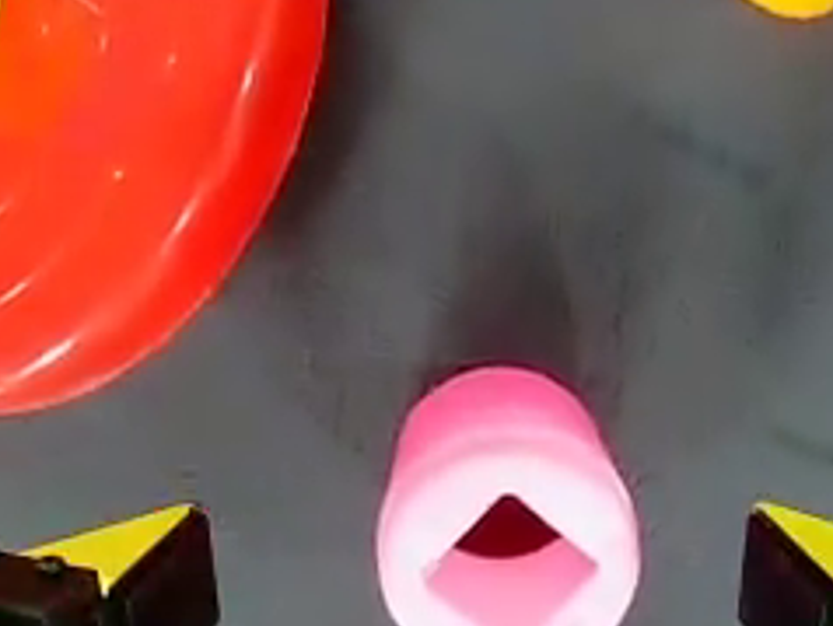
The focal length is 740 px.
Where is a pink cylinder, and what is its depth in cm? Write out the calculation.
Position in the image: (512, 526)
Opposite edges: (379, 524), (635, 524)
Span in pixels = 635 - 379 = 256 px
Real span ~ 3.2 cm
Distance from the camera = focal length * real span / span in pixels = 740 * 3.2 / 256 = 9.2 cm
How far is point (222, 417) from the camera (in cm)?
13.7
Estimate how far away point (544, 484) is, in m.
0.086
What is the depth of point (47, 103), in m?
0.116
